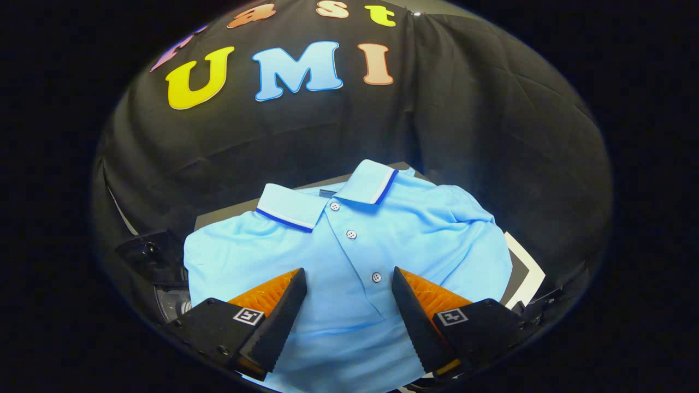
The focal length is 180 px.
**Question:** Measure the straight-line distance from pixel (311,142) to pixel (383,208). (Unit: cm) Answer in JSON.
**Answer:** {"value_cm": 61.8}

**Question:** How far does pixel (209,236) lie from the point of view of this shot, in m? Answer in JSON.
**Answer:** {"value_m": 0.173}

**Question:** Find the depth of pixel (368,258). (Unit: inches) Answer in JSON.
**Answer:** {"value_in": 6.2}

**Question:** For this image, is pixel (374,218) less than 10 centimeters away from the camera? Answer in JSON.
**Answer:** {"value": false}

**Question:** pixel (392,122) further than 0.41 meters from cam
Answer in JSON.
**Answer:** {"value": true}

